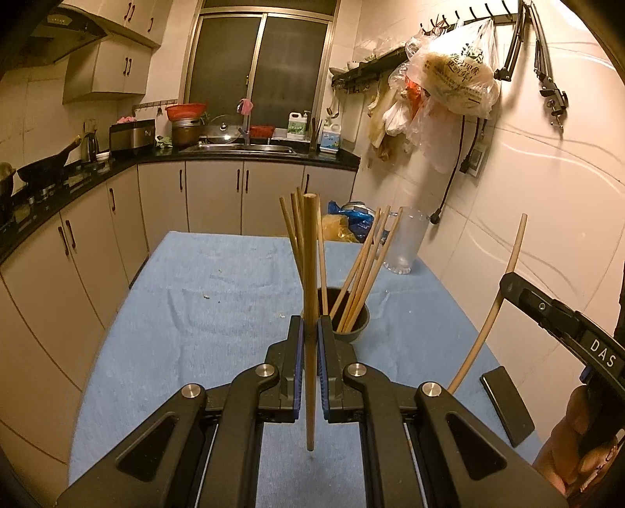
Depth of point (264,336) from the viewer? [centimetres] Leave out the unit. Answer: 35.1
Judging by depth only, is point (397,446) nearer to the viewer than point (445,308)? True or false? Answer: true
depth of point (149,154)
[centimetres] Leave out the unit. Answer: 120.8
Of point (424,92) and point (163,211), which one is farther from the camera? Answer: point (163,211)
